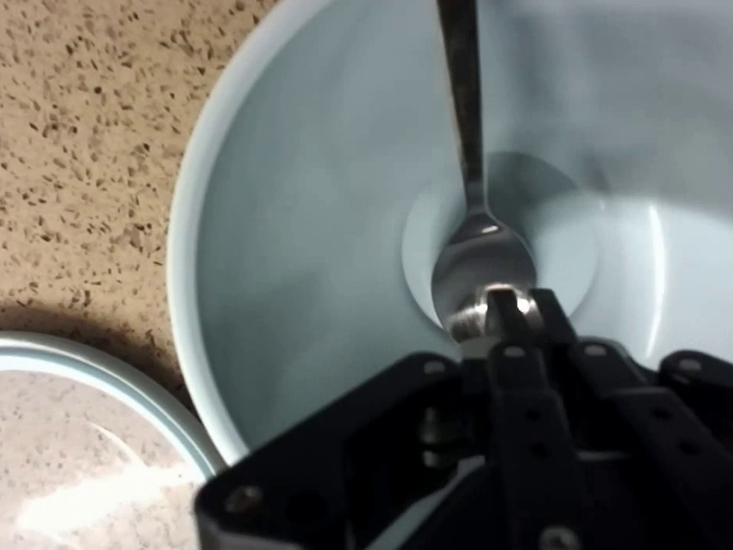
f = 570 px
Question: If you stretched a string from the surface at (708, 75) straight to the worktop located at (59, 174), how long would it be, in m? Just the number.
Answer: 0.230

Question: Who's closer to the camera, the worktop located at (59, 174) or the surface at (608, 360)?
Answer: surface at (608, 360)

Question: the surface at (302, 170) further than 0.4m from cam
Reply YES or NO.
Answer: NO

Question: In this picture, how far from the camera is the surface at (478, 251), in m? Just the number.
Answer: 0.193

Question: What's the distance from my viewpoint to the surface at (305, 414), in m? Just the number.
Answer: 0.182

Question: How far away from the viewer does the surface at (708, 75) sit, in m? Just the number.
Answer: 0.148

